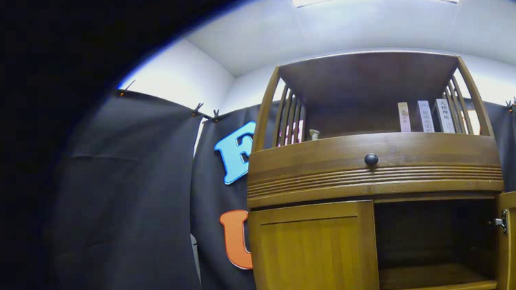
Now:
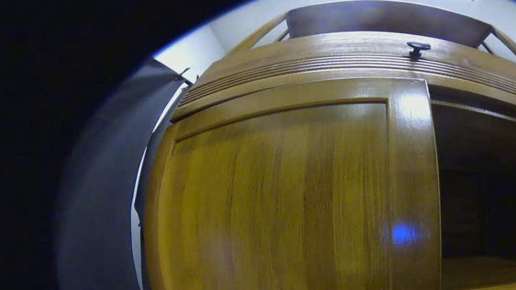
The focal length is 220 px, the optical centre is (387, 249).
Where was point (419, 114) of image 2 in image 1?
[374, 220]
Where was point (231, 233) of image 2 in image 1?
[307, 269]
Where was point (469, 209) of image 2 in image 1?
[445, 229]
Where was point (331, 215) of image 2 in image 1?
[345, 263]
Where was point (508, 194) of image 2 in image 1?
[467, 220]
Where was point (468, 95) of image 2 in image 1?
[404, 194]
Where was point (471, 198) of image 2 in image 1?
[447, 220]
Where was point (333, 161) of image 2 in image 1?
[343, 243]
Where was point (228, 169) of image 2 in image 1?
[301, 244]
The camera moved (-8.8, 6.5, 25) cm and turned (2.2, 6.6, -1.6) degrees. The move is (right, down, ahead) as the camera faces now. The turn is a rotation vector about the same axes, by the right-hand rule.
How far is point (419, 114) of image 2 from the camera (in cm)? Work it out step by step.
Match in image 1: (374, 220)
Lens distortion: too large to triangulate
Depth by eye ≈ 12.8 cm
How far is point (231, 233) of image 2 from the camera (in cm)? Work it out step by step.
Match in image 1: (307, 269)
Lens distortion: too large to triangulate
Depth by eye ≈ 12.8 cm
